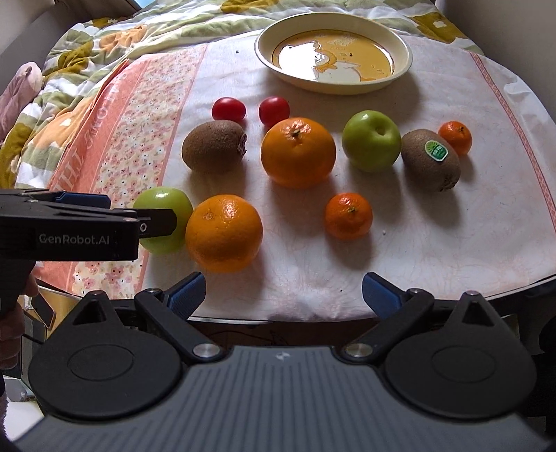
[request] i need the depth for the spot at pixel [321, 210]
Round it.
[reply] It's about 22 centimetres away.
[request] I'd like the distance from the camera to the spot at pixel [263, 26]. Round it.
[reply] The camera is 66 centimetres from the spot at pixel [263, 26].
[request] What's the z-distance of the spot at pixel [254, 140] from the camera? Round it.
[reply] Somewhere near 25 centimetres.
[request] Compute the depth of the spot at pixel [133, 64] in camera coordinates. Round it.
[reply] That's 37 centimetres.
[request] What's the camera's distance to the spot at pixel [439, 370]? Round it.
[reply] 4 centimetres, roughly.
